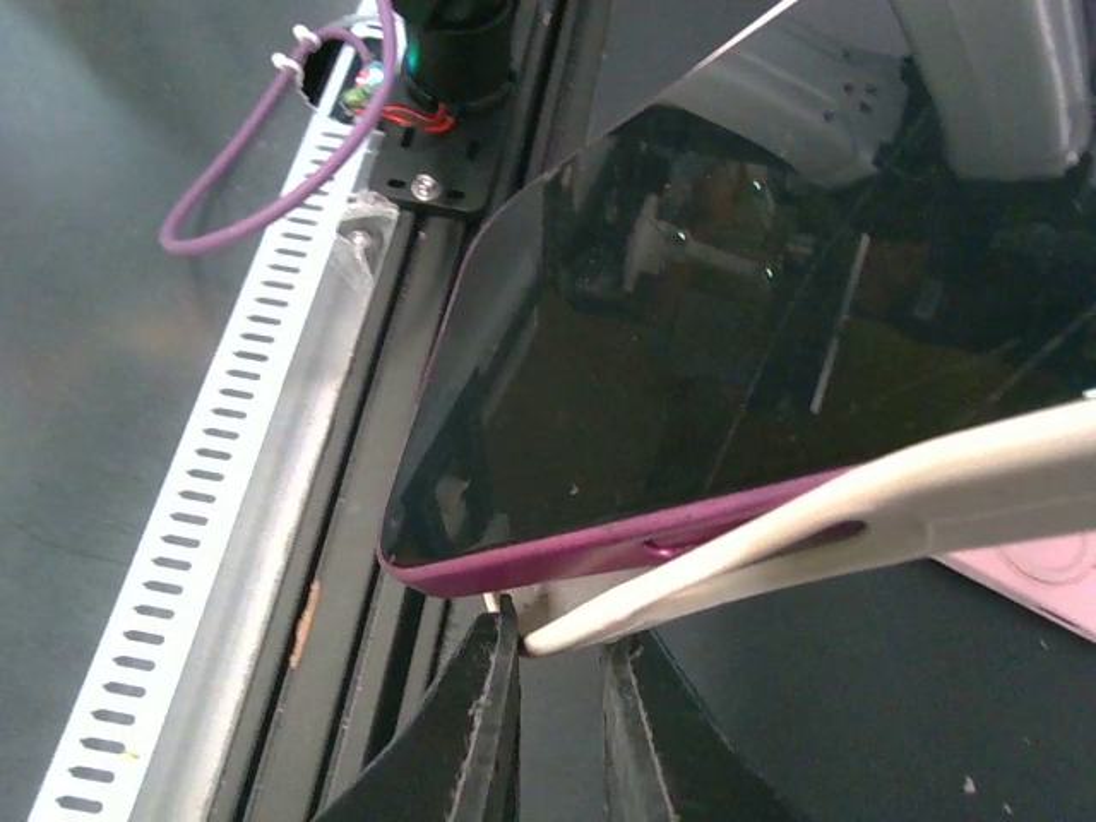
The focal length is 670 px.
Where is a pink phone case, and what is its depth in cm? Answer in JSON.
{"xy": [1048, 574], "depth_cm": 32.4}
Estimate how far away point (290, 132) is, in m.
0.409
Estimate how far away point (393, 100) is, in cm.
40.6
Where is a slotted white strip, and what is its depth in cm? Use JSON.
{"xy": [112, 735], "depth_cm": 28.2}
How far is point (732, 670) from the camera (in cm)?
30.9
